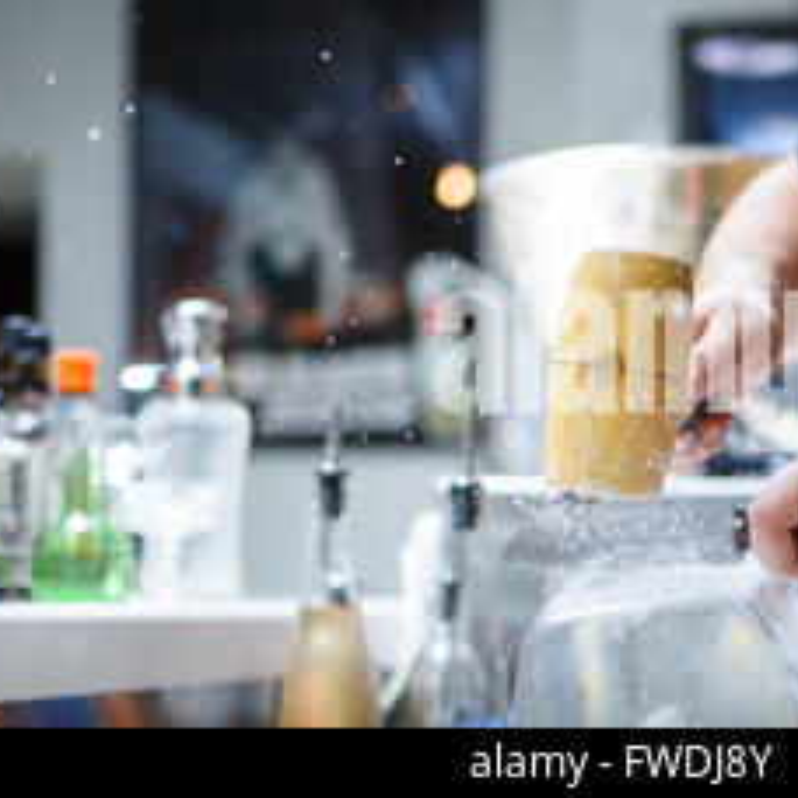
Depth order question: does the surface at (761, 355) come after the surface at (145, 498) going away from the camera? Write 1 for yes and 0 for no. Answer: 0
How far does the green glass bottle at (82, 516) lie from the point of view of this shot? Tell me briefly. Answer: Somewhere near 1.79 metres.
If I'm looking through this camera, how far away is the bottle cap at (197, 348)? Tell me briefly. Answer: Estimated at 1.93 metres.
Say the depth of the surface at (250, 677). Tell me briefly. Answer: Close to 1.75 metres.
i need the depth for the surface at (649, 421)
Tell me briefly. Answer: That's 1.30 metres.
